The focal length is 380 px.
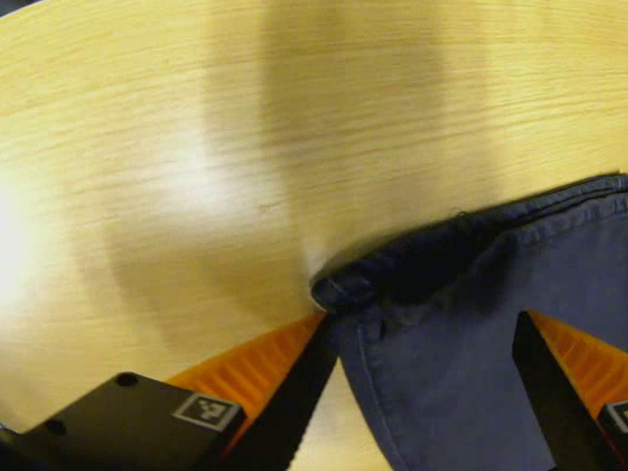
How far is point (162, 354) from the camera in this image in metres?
0.161

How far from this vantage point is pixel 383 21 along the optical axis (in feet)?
0.429

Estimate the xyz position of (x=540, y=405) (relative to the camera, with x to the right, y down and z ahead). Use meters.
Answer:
(0.071, 0.074, 0.102)

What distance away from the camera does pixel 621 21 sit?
0.141 m

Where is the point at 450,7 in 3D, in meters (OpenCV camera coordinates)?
(0.056, -0.118, 0.131)

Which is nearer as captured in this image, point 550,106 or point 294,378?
point 294,378

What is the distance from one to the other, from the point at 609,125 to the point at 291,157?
187mm

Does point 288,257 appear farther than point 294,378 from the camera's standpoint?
Yes

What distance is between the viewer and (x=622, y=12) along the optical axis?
0.139m

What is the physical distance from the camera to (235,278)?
0.506ft

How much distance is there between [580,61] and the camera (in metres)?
0.147

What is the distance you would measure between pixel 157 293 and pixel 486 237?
0.151 m

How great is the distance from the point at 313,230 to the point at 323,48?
84 millimetres

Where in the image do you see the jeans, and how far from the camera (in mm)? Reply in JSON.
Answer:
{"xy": [497, 329], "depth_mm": 172}

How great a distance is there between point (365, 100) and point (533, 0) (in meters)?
0.119

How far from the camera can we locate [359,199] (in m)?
0.151

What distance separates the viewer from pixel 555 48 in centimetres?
14.3

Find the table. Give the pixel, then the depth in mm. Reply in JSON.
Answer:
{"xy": [159, 131], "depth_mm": 133}
